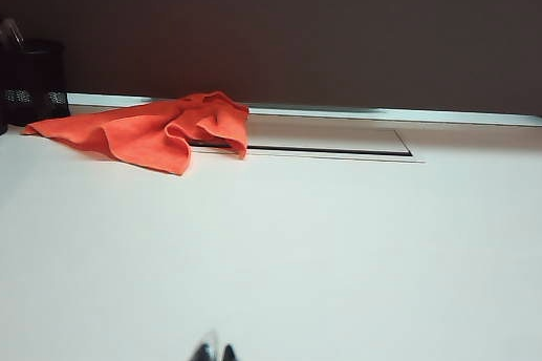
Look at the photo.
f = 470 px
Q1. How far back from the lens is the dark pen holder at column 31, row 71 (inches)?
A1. 24.2

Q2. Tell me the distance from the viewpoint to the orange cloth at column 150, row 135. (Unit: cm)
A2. 59.0

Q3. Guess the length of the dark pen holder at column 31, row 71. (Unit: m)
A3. 0.108

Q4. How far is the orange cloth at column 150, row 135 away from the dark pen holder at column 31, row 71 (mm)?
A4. 179

